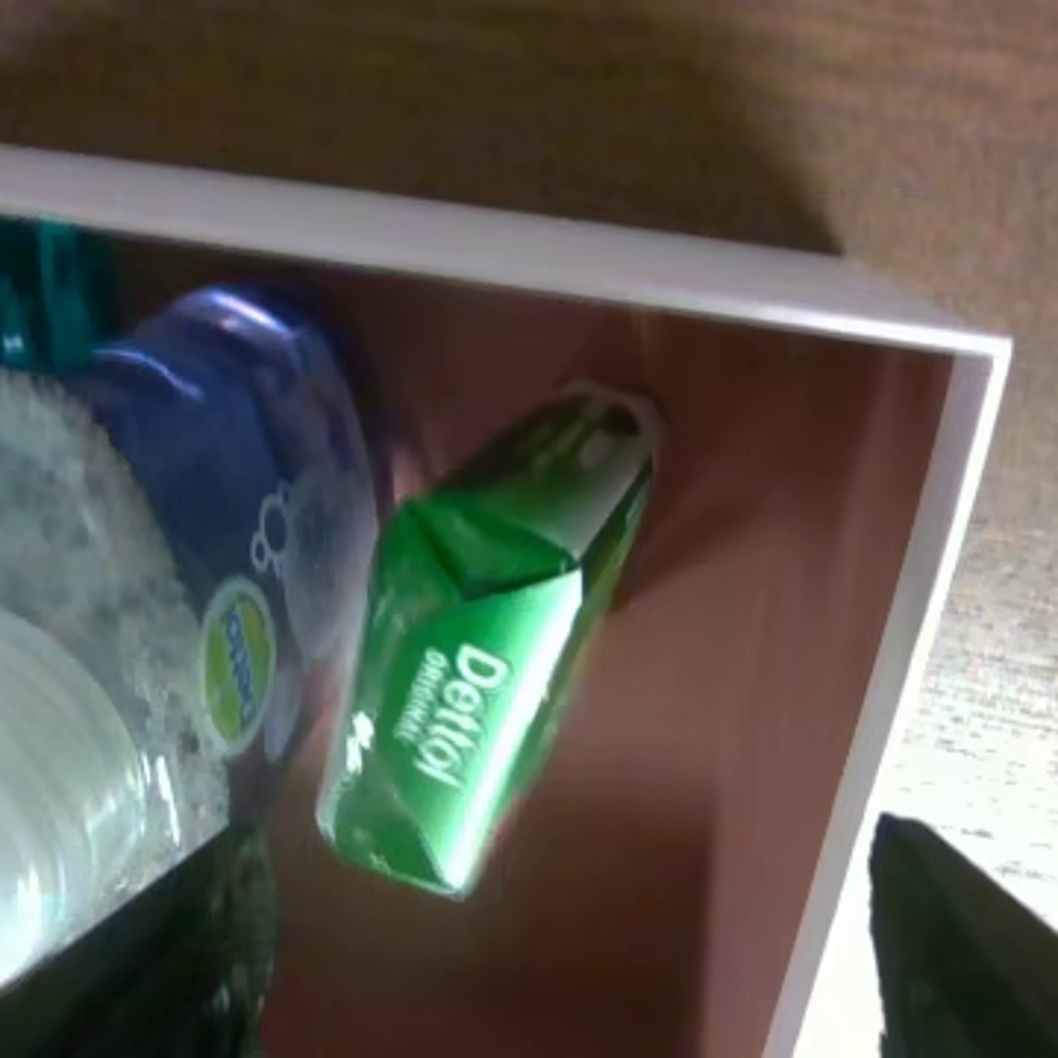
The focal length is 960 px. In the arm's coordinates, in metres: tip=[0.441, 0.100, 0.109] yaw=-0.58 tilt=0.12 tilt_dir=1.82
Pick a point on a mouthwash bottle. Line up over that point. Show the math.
Mouthwash bottle: at (13, 709)
Going straight down, the gripper lands at: (602, 505)
Gap right in the image ≈ -0.052 m
Gap up in the image ≈ 0.016 m (measured parallel to the ground, though from here the point appears below the landing spot)
Image right, in the arm's axes = (cos(yaw), sin(yaw)) = (cos(-0.58), sin(-0.58)) = (0.836, -0.548)
Image up, in the arm's axes = (-sin(yaw), cos(yaw)) = (0.548, 0.836)
Move = gap right × image right + gap up × image up = -0.052 × (0.836, -0.548) + 0.016 × (0.548, 0.836) = (-0.035, 0.042) m
New position = tip + move = (0.441, 0.100) + (-0.035, 0.042) = (0.406, 0.142) m
Length of the move = √((-0.035)² + 0.042²) = 0.055 m
Lined up to begin with (within 0.02 m)? 0.055 ≥ 0.02, so no
